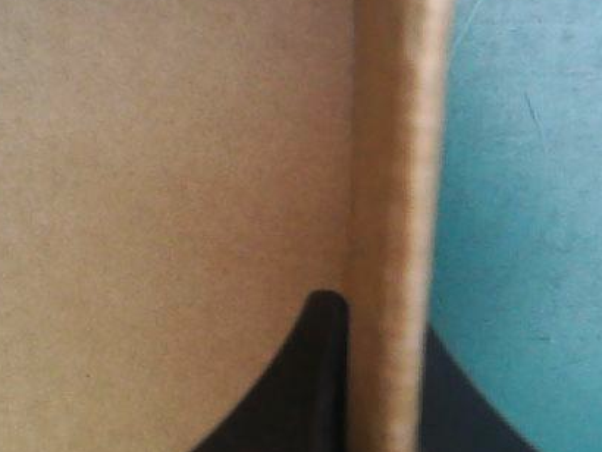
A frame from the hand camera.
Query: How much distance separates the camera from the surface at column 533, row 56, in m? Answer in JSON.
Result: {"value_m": 0.196}
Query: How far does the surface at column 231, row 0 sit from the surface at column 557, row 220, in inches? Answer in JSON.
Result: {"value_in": 4.3}
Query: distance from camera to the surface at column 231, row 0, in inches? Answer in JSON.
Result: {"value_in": 7.0}
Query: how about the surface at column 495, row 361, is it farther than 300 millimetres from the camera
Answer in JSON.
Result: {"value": false}
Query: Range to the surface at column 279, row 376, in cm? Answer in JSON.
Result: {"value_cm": 9.4}
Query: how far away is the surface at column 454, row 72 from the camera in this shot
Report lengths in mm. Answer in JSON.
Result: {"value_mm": 201}
